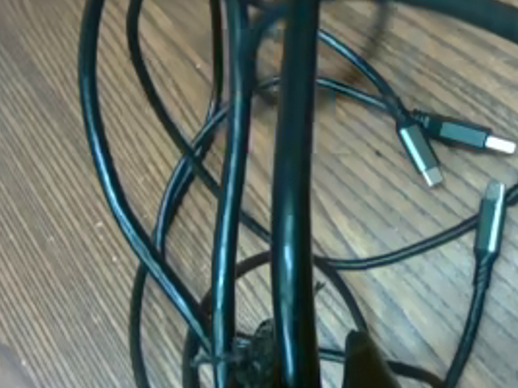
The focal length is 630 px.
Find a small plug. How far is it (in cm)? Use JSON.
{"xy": [410, 132], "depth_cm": 28.6}
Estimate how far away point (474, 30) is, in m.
0.304
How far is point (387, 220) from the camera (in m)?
0.283
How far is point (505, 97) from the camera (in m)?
0.289
